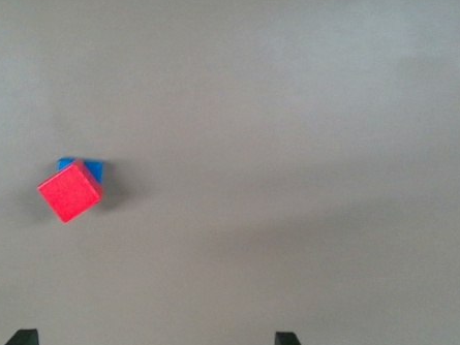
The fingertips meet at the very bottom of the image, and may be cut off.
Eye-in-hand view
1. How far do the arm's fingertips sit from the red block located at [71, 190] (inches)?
11.7
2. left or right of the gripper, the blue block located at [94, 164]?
left
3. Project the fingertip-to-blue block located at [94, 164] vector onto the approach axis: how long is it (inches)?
12.8
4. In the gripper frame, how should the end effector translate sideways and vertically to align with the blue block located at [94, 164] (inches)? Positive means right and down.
-3.8, -2.4
